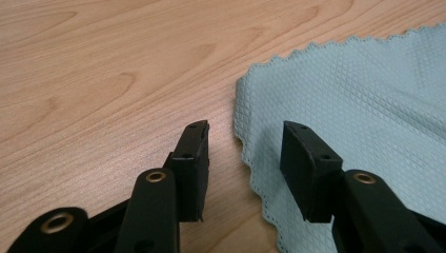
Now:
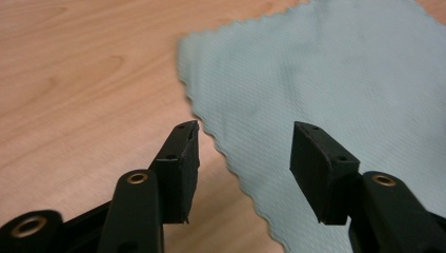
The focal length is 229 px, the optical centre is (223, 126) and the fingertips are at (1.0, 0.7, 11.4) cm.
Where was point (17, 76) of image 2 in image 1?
[13, 96]
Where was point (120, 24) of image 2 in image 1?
[135, 33]
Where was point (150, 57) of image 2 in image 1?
[168, 75]
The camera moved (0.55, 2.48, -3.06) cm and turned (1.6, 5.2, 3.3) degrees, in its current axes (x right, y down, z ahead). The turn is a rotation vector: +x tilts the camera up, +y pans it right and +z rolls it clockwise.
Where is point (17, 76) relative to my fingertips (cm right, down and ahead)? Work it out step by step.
Match in image 1: (13, 96)
Lens distortion: small
Without the rotation = (13, 96) rotated by (-1.6, -5.2, -3.3) degrees = (-30, 114)
Disparity in x = -30 - 17 = -47 px
Pixels from centre = -30 - 223 = -253 px
Depth = (focal length * move right - pixels from centre * move ahead) / disparity = (229 * 0.55 - (-253) * (-3.06)) / (-47) = (125.95 - 774.18) / (-47) = -648.23 / (-47) = 13.8 cm
Right of the camera = (x - centre x) * depth / focal length = (17 - 223) * 13.8 / 229 = -12.4 cm
Down from the camera = (y - centre y) * depth / focal length = (76 - 126) * 13.8 / 229 = -3.0 cm
From the fingertips = (right, down, depth) - fingertips = (-12.4, -3.0, 13.8) - (1.0, 0.7, 11.4) = (-13.4, -3.7, 2.4) cm
Between the fingers? no
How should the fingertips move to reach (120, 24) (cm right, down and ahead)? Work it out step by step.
Match in image 1: (135, 33)
Lens distortion: small
Without the rotation = (135, 33) rotated by (-1.6, -5.2, -3.3) degrees = (106, 43)
Disparity in y = 43 - 24 = 19 px
Pixels from centre = 43 - 126 = -83 px
Depth = (focal length * move down - pixels from centre * move ahead) / disparity = (229 * 2.48 - (-83) * (-3.06)) / 19 = (567.92 - 253.98) / 19 = 313.94 / 19 = 16.5 cm
Right of the camera = (x - centre x) * depth / focal length = (120 - 223) * 16.5 / 229 = -7.4 cm
Down from the camera = (y - centre y) * depth / focal length = (24 - 126) * 16.5 / 229 = -7.3 cm
From the fingertips = (right, down, depth) - fingertips = (-7.4, -7.3, 16.5) - (1.0, 0.7, 11.4) = (-8.4, -8.0, 5.1) cm
Between the fingers? no
